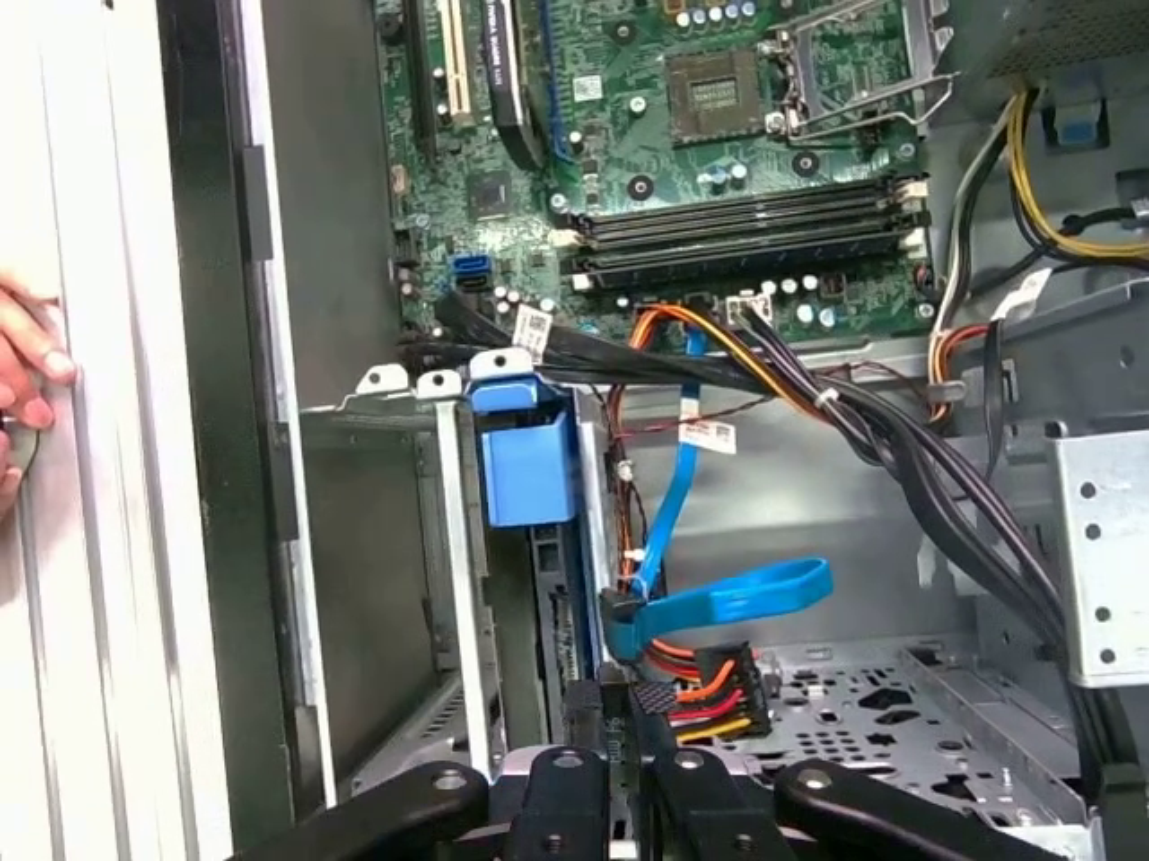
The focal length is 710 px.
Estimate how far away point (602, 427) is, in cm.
25.8
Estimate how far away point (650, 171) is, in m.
0.333
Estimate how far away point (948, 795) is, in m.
0.208
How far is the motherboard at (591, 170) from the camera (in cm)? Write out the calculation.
Actual size ≈ 24.6 cm
Edges: (390, 170), (921, 170)
Size in the image = 921 − 390 = 531 px
Distance = focal length × actual size / size in the image = 710 × 24.6 / 531 = 32.9 cm
